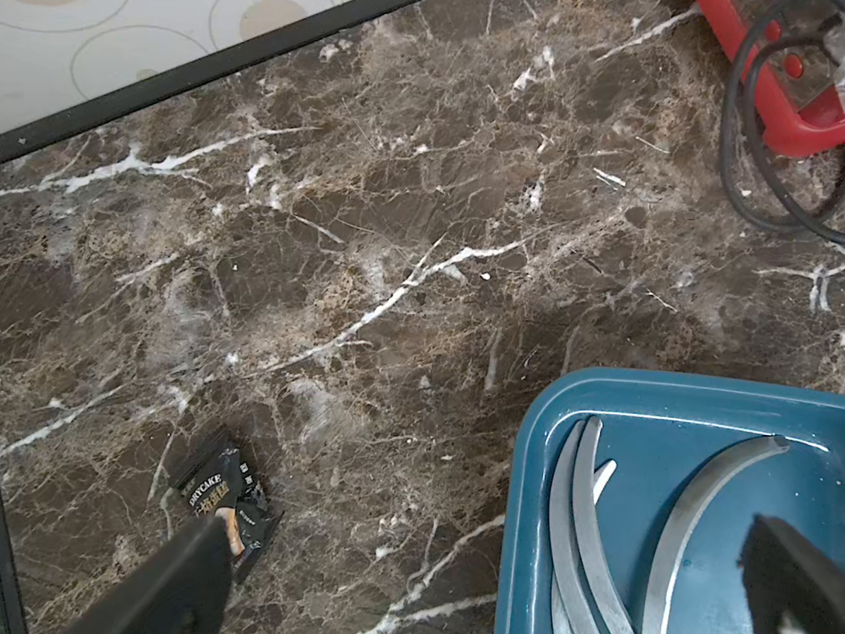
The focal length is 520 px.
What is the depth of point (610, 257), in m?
0.386
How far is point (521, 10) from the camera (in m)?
0.427
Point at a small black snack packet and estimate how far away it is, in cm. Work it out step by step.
Position in the image: (217, 484)
Endpoints: (196, 450), (262, 552)
Span in pixels = √((262 - 196)² + (552 - 450)²) = 121 px
Physical span ≈ 7.6 cm
Distance from the camera = focal length × physical span / span in pixels = 520 × 7.6 / 121 = 32.7 cm
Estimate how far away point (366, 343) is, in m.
0.372
